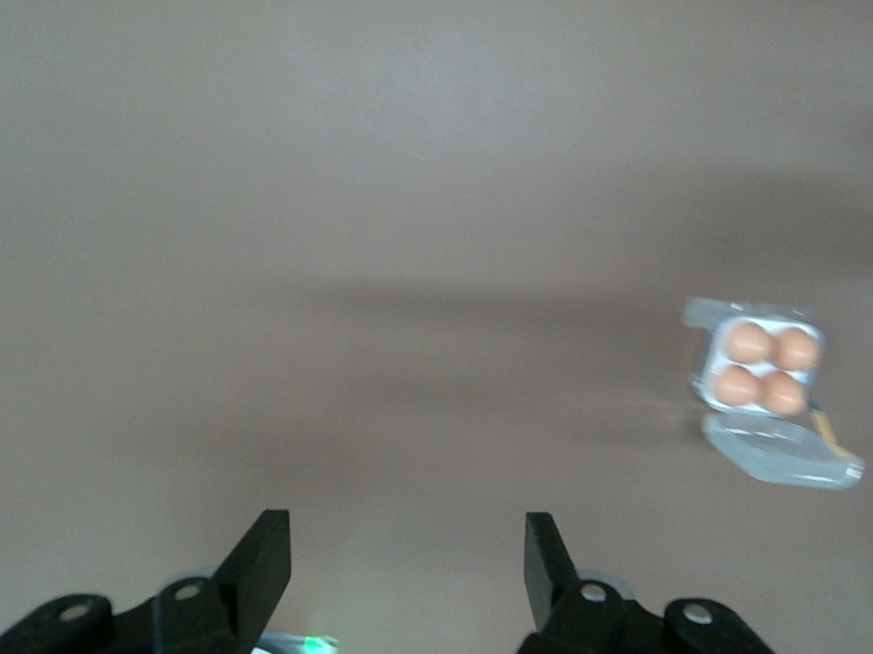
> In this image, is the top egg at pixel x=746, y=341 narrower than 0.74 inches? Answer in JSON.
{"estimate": false}
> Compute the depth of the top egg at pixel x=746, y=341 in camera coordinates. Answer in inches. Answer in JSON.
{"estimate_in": 19.8}
